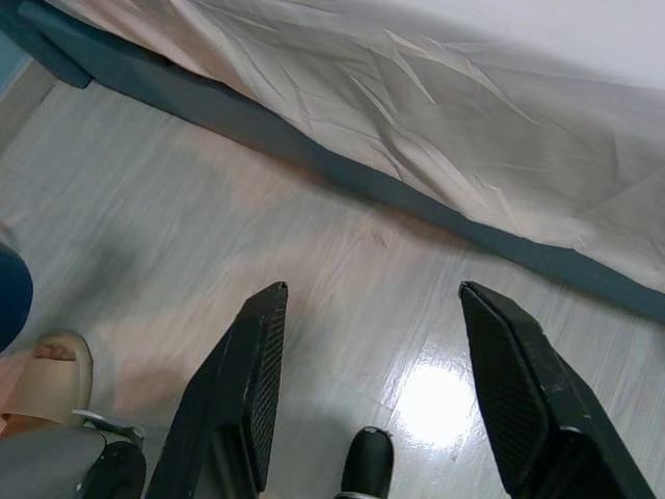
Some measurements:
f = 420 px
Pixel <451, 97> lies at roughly 336 mm from the camera.
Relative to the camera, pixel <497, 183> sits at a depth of 408 mm.
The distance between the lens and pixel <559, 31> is 270 mm.
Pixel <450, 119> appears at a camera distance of 360 mm.
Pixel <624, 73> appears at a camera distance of 265 mm.
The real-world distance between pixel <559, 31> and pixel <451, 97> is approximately 85 mm.
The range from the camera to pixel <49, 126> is 834 mm.
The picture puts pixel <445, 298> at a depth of 675 mm.
